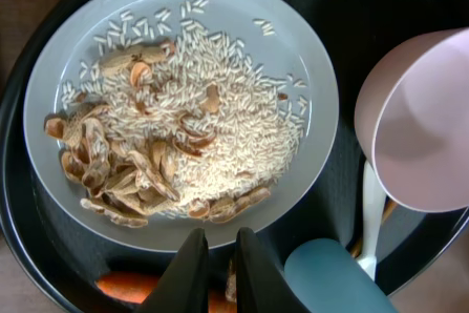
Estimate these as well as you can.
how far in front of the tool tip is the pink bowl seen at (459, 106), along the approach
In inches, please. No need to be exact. 6 in
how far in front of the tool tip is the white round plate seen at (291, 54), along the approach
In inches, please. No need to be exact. 5 in
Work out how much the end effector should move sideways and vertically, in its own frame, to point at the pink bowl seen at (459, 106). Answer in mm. 170 mm to the right, then 24 mm down
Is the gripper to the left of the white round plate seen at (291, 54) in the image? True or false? true
